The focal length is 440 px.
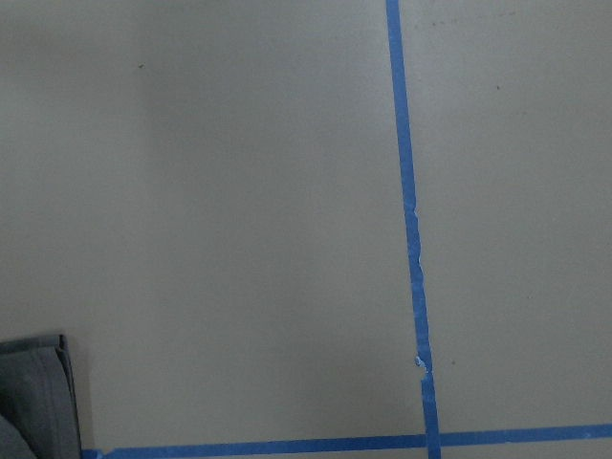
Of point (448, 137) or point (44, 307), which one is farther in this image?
point (44, 307)

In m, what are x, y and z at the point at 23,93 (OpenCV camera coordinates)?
(-0.251, -0.120, 0.390)

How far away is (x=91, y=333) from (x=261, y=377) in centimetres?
14.9

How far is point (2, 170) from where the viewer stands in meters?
0.388

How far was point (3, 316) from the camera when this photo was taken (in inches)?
14.91

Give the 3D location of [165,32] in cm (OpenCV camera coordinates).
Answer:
(-12.1, -16.8, 38.0)

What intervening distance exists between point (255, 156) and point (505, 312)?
0.231m

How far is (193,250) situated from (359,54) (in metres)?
0.210

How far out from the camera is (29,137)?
0.387 metres

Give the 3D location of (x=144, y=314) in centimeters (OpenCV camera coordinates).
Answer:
(-13.4, 7.1, 36.6)

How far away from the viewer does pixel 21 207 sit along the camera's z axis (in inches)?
15.12

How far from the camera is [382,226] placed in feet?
1.149

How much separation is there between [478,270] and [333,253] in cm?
11.2

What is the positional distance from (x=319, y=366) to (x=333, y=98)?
0.216 m

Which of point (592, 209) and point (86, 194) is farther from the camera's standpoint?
point (86, 194)

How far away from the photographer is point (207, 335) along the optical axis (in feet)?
1.180

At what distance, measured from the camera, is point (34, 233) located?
381 mm

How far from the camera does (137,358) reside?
36.4 cm

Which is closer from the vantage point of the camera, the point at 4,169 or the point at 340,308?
the point at 340,308

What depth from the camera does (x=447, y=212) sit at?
34.5 centimetres

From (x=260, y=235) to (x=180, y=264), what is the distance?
2.81 inches
